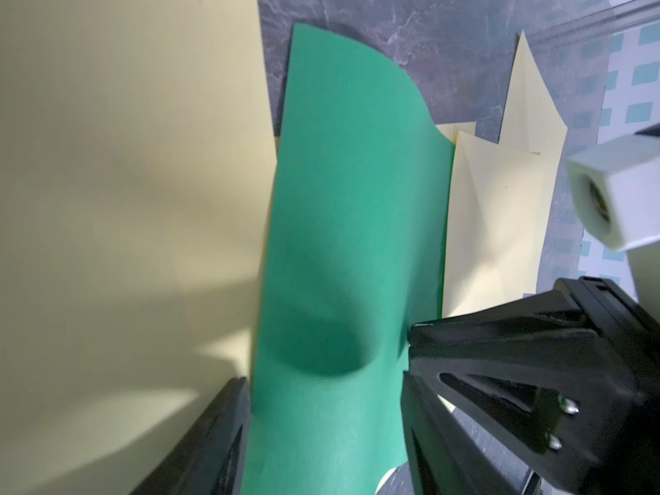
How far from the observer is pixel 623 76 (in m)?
0.511

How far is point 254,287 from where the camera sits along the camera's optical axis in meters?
0.093

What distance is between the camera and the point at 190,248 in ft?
0.257

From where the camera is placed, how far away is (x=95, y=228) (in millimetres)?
64

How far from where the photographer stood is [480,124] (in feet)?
0.623

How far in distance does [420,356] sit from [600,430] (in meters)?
0.071

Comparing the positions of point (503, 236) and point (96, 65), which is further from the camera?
point (503, 236)

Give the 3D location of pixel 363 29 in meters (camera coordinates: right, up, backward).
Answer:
(0.013, 0.082, -0.110)

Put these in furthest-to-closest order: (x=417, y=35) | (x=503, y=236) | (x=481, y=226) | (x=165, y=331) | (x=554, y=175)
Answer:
(x=554, y=175), (x=503, y=236), (x=481, y=226), (x=417, y=35), (x=165, y=331)

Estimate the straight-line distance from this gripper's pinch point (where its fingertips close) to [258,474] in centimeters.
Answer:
3.9

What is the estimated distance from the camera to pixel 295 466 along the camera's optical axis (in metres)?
0.111

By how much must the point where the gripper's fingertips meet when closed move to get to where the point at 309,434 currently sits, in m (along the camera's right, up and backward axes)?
(-0.005, -0.023, -0.017)

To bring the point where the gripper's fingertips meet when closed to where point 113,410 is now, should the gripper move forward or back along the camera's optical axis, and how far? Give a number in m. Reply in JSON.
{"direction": "back", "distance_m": 0.025}

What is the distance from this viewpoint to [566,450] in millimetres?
127

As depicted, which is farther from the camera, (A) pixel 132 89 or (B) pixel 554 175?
(B) pixel 554 175

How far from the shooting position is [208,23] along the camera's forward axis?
0.237ft

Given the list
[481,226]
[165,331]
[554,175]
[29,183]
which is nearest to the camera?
[29,183]

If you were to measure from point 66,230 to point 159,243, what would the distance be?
1.9cm

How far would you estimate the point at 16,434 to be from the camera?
6.0 cm

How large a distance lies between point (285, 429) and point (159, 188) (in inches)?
3.61

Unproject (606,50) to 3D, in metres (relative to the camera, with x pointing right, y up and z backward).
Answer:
(0.436, 0.292, -0.441)

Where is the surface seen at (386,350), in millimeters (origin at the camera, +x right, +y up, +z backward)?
(28, -47, -140)

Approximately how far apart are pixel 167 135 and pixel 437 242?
0.151 metres

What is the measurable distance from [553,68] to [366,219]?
12.07 inches

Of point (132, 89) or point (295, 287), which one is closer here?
point (132, 89)

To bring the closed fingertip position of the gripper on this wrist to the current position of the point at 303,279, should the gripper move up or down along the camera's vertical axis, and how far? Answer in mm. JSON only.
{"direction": "up", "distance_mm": 37}

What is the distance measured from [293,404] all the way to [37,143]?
10.4 centimetres
